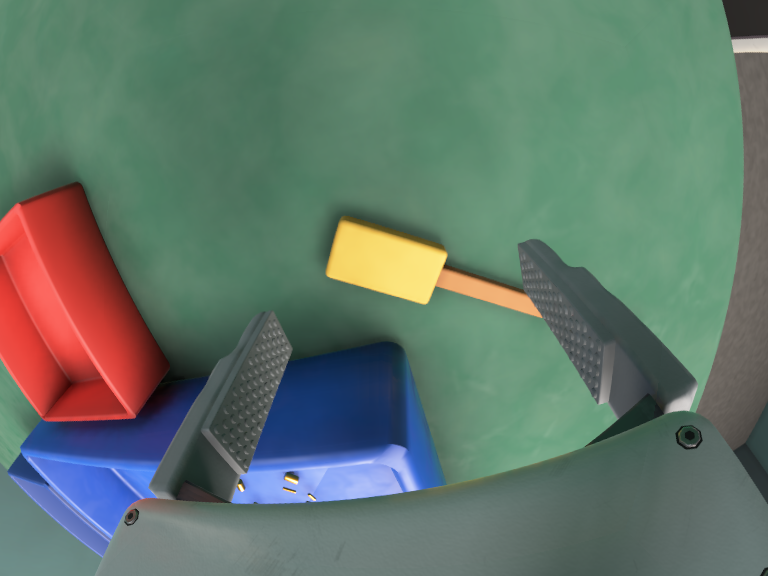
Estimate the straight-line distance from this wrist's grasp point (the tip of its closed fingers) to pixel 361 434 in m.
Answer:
0.065

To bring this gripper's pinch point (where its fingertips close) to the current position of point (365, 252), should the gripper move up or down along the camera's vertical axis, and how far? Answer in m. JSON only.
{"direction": "up", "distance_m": 0.024}

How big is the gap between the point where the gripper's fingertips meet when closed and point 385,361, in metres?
0.067

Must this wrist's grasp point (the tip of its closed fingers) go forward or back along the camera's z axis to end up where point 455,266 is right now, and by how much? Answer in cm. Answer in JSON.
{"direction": "forward", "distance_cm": 5.7}

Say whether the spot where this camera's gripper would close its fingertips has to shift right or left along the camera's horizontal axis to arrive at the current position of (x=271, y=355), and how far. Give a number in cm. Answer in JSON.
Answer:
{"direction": "left", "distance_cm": 5.1}

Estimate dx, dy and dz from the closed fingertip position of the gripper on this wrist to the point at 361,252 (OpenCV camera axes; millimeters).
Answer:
(-17, -24, 39)

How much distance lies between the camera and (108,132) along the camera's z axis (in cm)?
16.4

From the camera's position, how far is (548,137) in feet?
0.552

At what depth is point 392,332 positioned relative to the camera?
8.80 inches

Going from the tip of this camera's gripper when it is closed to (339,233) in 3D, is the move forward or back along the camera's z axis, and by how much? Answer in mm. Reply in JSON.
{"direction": "forward", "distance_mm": 35}

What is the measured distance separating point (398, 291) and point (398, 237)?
0.100 feet

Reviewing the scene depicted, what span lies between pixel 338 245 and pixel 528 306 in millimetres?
118

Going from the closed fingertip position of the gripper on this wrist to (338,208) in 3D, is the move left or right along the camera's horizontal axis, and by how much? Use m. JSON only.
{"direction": "left", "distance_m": 0.030}

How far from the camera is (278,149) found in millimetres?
175

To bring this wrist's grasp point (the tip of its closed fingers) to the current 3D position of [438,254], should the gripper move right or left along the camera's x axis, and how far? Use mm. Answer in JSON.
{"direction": "right", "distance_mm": 23}

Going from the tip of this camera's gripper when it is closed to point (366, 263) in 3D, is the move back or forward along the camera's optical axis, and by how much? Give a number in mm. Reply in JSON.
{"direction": "forward", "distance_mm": 42}

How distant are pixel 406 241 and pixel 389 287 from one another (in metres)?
0.028

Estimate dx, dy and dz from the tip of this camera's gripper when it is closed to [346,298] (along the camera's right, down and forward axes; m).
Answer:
(-0.028, 0.001, 0.067)

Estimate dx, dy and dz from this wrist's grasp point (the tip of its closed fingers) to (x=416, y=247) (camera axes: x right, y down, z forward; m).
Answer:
(0.011, -0.026, 0.038)

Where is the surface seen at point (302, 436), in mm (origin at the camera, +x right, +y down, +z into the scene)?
(-40, 73, 163)
